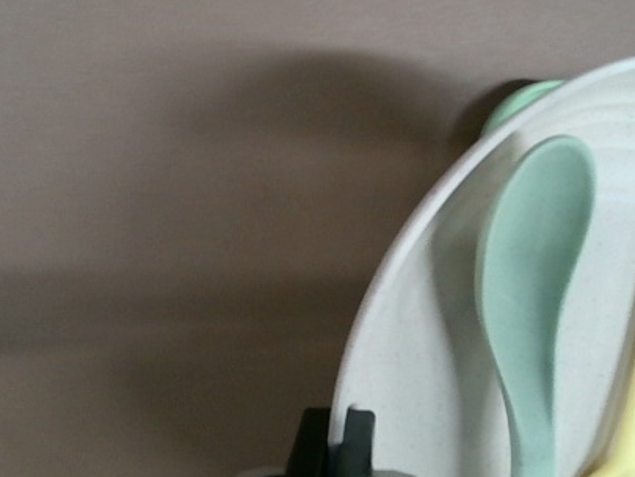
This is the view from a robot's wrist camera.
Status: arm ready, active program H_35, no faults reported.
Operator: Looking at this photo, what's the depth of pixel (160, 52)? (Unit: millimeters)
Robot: 227 millimetres
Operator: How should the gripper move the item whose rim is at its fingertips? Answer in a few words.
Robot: Slowly, keeping it level
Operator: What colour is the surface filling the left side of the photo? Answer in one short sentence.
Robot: It is a brownish grey.
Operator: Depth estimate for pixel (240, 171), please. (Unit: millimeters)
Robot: 246 millimetres
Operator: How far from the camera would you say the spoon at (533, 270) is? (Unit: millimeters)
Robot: 159 millimetres
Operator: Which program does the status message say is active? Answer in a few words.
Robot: Program H_35
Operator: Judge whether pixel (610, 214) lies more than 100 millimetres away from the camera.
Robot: Yes
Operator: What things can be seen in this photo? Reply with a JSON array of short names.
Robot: ["white dish", "light green spoon", "green object behind the dish", "yellow object", "black gripper fingers", "brownish surface"]
